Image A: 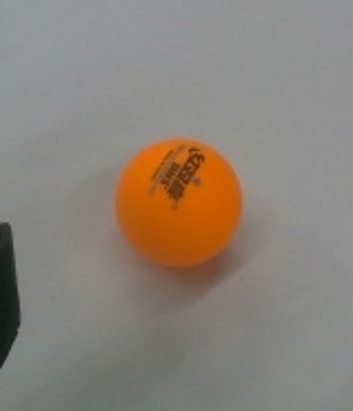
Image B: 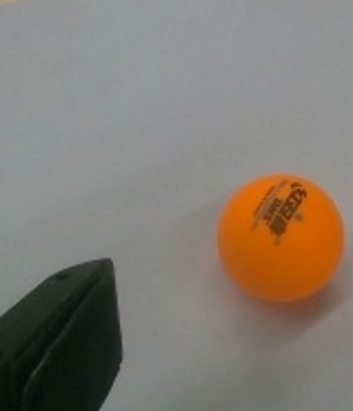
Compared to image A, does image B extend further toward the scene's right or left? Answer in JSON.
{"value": "left"}
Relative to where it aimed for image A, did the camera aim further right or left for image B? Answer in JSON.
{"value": "left"}
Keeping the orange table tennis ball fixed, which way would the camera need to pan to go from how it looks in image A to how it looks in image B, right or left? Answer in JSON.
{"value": "left"}
